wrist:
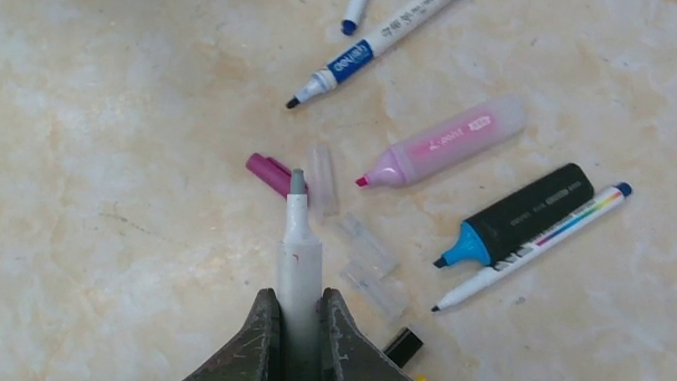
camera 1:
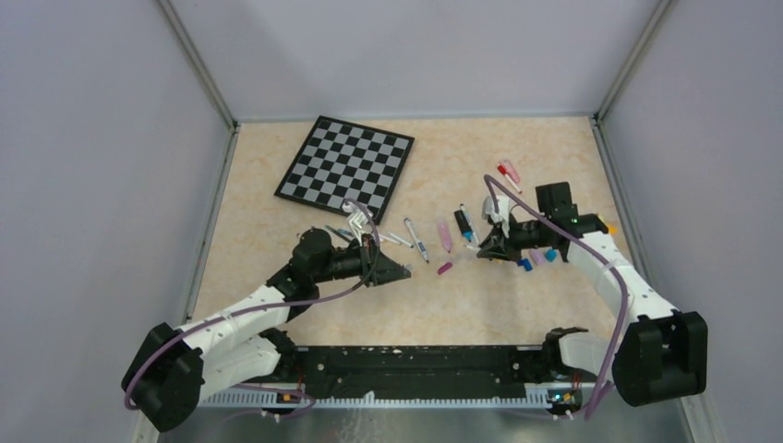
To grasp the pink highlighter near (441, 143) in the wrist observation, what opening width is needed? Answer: roughly 2.4 centimetres
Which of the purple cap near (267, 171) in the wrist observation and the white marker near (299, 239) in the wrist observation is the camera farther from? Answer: the purple cap
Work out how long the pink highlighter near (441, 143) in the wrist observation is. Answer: roughly 10.5 centimetres
